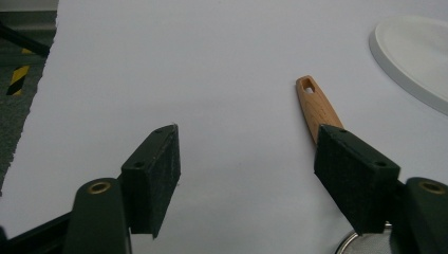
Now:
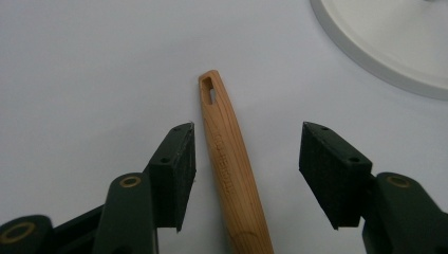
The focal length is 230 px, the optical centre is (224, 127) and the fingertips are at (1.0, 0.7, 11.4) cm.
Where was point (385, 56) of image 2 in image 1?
[435, 92]
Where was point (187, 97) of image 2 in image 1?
[287, 93]
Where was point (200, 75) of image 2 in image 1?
[297, 79]
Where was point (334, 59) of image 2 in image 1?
[390, 90]
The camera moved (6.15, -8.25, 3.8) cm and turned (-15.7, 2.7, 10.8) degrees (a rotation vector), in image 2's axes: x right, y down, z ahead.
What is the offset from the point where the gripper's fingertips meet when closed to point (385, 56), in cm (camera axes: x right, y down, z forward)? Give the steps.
Match in image 1: (435, 92)
Lens distortion: small
With the camera's turn undone = (435, 92) rotated by (15.7, -2.7, -10.8) degrees = (420, -16)
Parallax in y = -16 - 56 = -72 px
Pixels from centre = -16 - 127 = -143 px
Depth = (focal length * move down - pixels from centre * move ahead) / parallax = (230 * (-8.25) - (-143) * 3.8) / (-72) = (-1897.5 - (-543.4)) / (-72) = -1354.1 / (-72) = 18.8 cm
Right of the camera: about 13.3 cm
Down from the camera: about -5.9 cm
From the fingertips = (right, down, depth) - fingertips = (13.3, -5.9, 18.8) - (1.0, 0.7, 11.4) = (12.3, -6.6, 7.4) cm
Between the fingers? no
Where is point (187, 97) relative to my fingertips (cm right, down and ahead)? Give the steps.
Match in image 1: (287, 93)
Lens distortion: small
With the camera's turn undone = (287, 93) rotated by (15.7, -2.7, -10.8) degrees = (266, 14)
Parallax in y = 14 - 97 = -83 px
Pixels from centre = 14 - 127 = -113 px
Depth = (focal length * move down - pixels from centre * move ahead) / parallax = (230 * (-8.25) - (-113) * 3.8) / (-83) = (-1897.5 - (-429.4)) / (-83) = -1468.1 / (-83) = 17.7 cm
Right of the camera = (x - centre x) * depth / focal length = (187 - 224) * 17.7 / 230 = -2.8 cm
Down from the camera = (y - centre y) * depth / focal length = (97 - 127) * 17.7 / 230 = -2.3 cm
From the fingertips = (right, down, depth) - fingertips = (-2.8, -2.3, 17.7) - (1.0, 0.7, 11.4) = (-3.8, -3.0, 6.3) cm
Between the fingers? no
